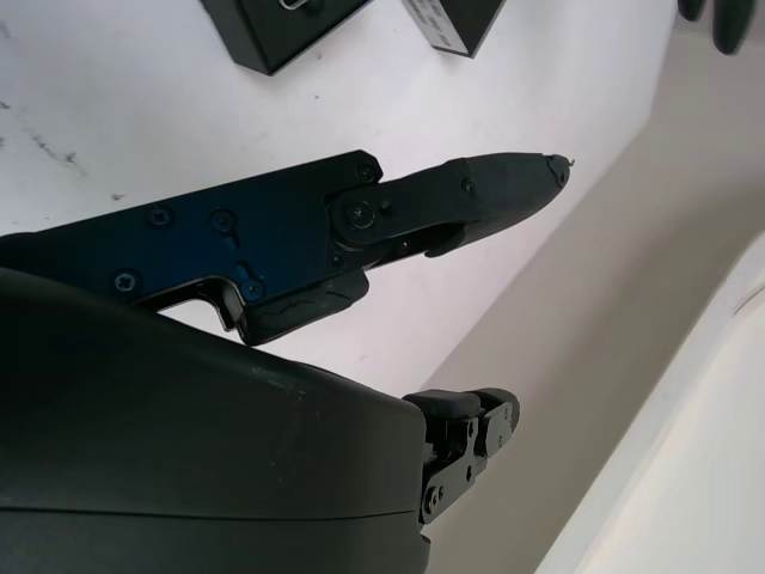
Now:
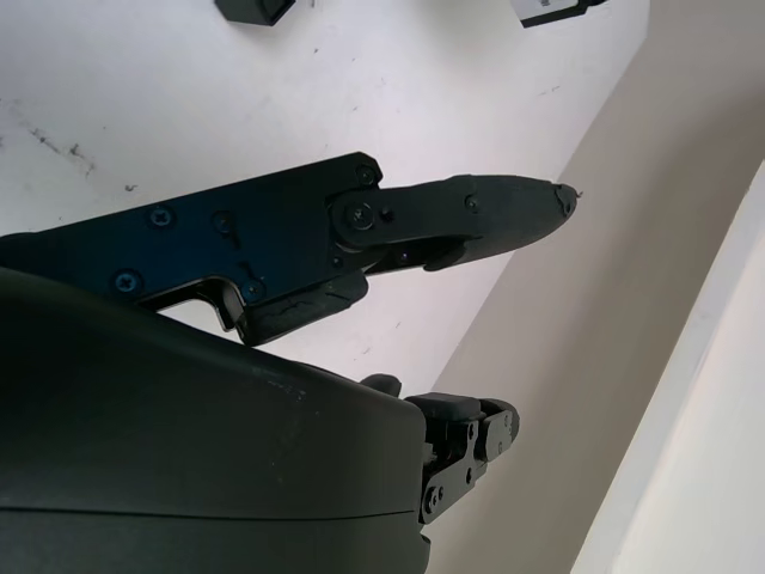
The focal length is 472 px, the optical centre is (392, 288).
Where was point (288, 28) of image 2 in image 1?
[290, 77]
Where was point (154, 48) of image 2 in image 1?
[162, 79]
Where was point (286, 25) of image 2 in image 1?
[288, 75]
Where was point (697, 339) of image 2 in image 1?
[661, 420]
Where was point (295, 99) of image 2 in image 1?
[291, 138]
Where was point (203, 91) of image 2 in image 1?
[202, 121]
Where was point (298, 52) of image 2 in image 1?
[299, 97]
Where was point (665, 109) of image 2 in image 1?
[664, 192]
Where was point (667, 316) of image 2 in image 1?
[639, 392]
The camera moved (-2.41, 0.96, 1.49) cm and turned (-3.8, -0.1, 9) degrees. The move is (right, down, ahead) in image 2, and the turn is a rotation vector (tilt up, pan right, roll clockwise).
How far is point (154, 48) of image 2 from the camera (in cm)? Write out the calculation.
In image 1: (162, 79)
Lens distortion: small
Without the rotation = (162, 79) rotated by (3.8, 0.1, -9) degrees = (123, 81)
Parallax in y = 81 − 48 = 33 px
Pixels from centre = 81 − 288 = -207 px
Depth = (focal length × move down − pixels from centre × move ahead) ÷ parallax = (472 × 0.96 − (-207) × 1.49) ÷ 33 = (453.12 − (-308.43)) ÷ 33 = 761.55 ÷ 33 = 23.1 cm
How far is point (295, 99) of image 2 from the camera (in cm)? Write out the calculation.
In image 1: (291, 138)
Lens distortion: small
Without the rotation = (291, 138) rotated by (3.8, 0.1, -9) degrees = (264, 121)
Parallax in x = 264 − 295 = -31 px
Pixels from centre = 264 − 392 = -128 px
Depth = (focal length × move right − pixels from centre × move ahead) ÷ parallax = (472 × (-2.41) − (-128) × 1.49) ÷ (-31) = (-1137.52 − (-190.72)) ÷ (-31) = -946.8 ÷ (-31) = 30.5 cm
